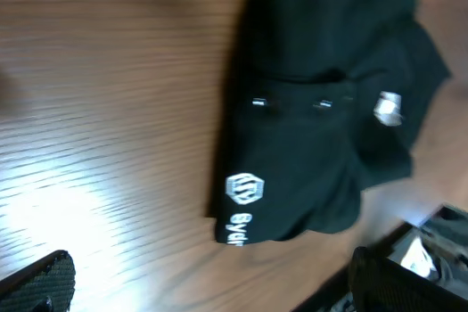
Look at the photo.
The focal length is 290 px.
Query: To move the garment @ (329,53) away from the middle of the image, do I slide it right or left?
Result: Right
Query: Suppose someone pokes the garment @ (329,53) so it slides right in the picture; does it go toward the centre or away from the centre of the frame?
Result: Away from the centre
